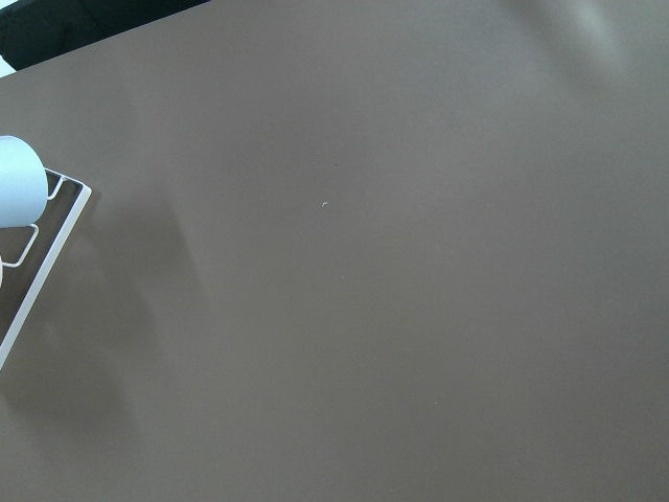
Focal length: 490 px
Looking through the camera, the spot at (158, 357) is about 17.6 in away.
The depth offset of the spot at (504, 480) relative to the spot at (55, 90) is -3.7 in.
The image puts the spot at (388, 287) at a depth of 18.0 in.
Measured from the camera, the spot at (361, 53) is 20.2 in away.
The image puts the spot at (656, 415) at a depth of 16.8 in.
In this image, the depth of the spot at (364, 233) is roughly 18.5 in.
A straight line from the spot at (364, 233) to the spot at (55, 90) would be 14.2 in long.
